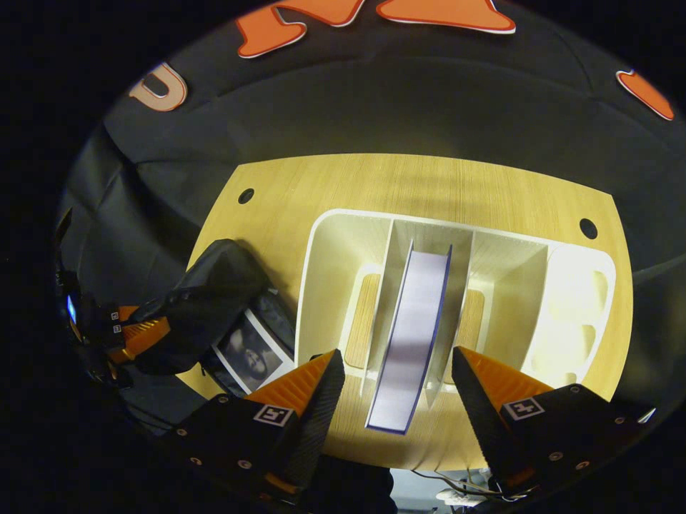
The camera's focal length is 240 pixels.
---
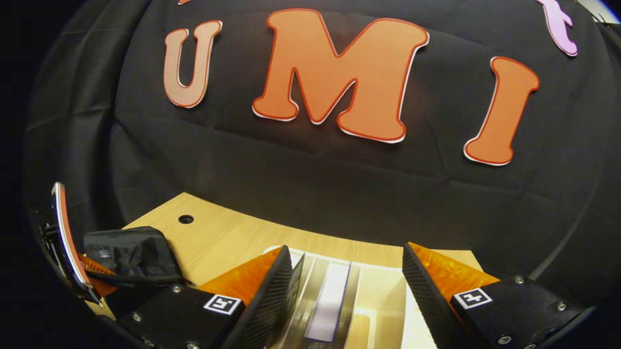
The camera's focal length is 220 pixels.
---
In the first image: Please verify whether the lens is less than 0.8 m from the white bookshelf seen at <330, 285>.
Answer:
yes
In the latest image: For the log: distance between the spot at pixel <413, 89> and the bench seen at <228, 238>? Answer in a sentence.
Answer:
A straight line from the spot at pixel <413, 89> to the bench seen at <228, 238> would be 0.661 m long.
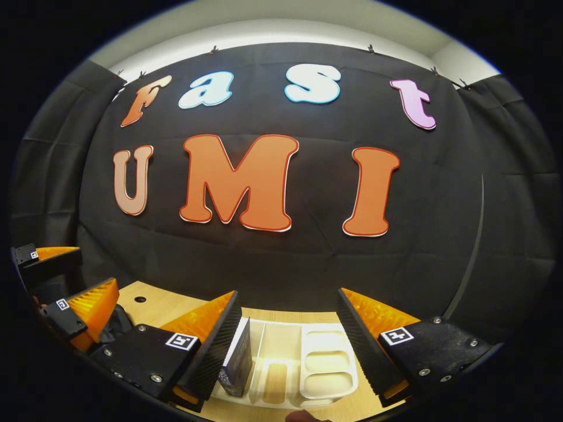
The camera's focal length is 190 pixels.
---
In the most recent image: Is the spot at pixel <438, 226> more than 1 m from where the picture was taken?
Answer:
no
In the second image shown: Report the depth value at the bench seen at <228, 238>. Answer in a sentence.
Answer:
The scene depth at the bench seen at <228, 238> is 0.595 m.
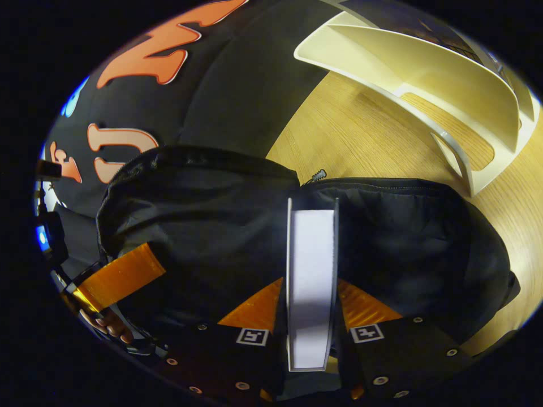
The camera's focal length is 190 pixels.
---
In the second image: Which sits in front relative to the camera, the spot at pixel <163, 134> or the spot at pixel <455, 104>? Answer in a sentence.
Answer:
Between the spot at pixel <163, 134> and the spot at pixel <455, 104>, the one more in the foreground is the spot at pixel <455, 104>.
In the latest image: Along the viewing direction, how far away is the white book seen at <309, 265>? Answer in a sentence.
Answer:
From the lens, the white book seen at <309, 265> is about 0.114 m away.
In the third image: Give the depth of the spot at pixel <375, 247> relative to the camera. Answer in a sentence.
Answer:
Measured from the camera, the spot at pixel <375, 247> is 0.565 m away.
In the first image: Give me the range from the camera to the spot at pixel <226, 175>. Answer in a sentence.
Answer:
Relative to the camera, the spot at pixel <226, 175> sits at a depth of 0.698 m.
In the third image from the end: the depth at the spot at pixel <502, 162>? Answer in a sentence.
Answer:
The distance between the lens and the spot at pixel <502, 162> is 0.405 m.
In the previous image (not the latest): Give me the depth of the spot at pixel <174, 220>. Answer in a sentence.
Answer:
Relative to the camera, the spot at pixel <174, 220> sits at a depth of 0.601 m.
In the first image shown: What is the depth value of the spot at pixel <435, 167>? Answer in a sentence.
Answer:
Seen from the camera, the spot at pixel <435, 167> lies at a depth of 0.427 m.
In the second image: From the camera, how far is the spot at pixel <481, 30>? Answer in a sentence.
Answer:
Seen from the camera, the spot at pixel <481, 30> lies at a depth of 0.278 m.
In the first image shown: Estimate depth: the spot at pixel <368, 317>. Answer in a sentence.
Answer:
In camera coordinates, the spot at pixel <368, 317> has a depth of 0.378 m.
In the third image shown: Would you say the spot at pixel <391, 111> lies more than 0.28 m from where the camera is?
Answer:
yes
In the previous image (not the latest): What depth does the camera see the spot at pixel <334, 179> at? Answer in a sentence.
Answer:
The spot at pixel <334, 179> lies at roughly 0.537 m from the camera.
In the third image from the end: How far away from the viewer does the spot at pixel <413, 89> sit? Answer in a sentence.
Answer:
By my estimate, the spot at pixel <413, 89> is 0.402 m from the camera.
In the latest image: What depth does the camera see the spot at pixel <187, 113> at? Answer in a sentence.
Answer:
The spot at pixel <187, 113> lies at roughly 0.418 m from the camera.
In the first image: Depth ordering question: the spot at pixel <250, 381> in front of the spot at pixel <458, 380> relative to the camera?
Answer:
no
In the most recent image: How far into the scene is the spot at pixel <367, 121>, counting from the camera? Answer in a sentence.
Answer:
The range from the camera to the spot at pixel <367, 121> is 0.249 m.
